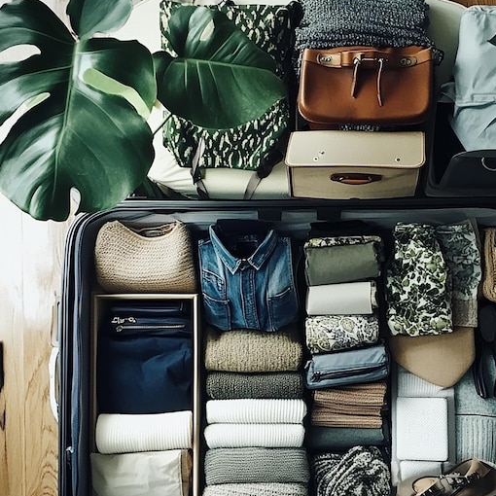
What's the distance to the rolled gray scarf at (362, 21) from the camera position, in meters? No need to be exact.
1.57 meters

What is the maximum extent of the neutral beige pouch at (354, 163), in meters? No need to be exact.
0.20 meters

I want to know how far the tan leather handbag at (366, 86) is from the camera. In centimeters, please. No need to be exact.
155 centimeters

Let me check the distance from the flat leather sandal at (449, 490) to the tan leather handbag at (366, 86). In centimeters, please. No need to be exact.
63 centimeters

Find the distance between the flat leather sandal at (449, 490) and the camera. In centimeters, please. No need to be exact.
165 centimeters

